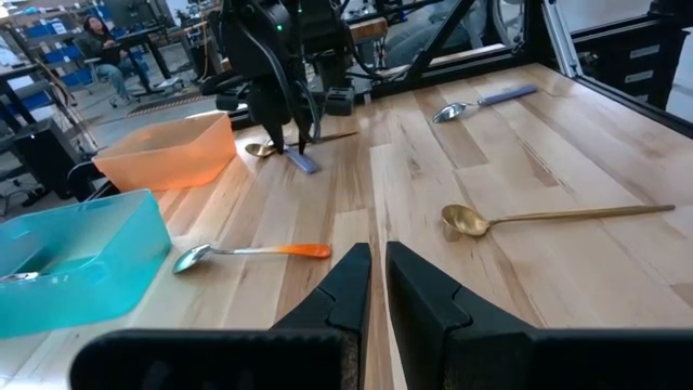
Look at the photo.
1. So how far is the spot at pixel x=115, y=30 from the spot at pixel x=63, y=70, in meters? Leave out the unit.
0.892
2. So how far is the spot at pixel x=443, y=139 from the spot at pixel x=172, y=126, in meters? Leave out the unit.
0.458
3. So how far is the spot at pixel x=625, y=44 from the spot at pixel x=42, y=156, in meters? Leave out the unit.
3.820
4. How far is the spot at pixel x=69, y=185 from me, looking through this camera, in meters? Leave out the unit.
0.571
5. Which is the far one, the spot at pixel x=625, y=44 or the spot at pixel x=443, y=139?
spot at pixel x=625, y=44
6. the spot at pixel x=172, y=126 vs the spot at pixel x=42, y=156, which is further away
spot at pixel x=42, y=156
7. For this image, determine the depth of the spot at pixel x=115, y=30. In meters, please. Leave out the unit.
4.722
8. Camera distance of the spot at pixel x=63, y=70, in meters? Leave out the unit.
4.720
